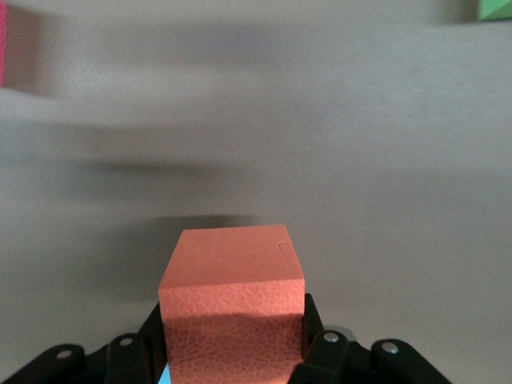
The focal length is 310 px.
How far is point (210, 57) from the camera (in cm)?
22.4
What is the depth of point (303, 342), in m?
0.129
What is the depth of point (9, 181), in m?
0.248
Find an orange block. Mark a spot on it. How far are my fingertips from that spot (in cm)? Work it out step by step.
Where the fingertips would meet: at (237, 306), depth: about 16.4 cm
Orange block: at (232, 290), depth: about 11.8 cm
Ahead = object depth - fingertip depth = 11.8 - 16.4 = -4.6 cm
Right of the fingertips: about 0.1 cm
Down from the fingertips: about -2.3 cm
Distance = sqrt(ahead^2 + right^2 + down^2) = sqrt((-4.6)^2 + 0.1^2 + (-2.3)^2) = 5.1 cm
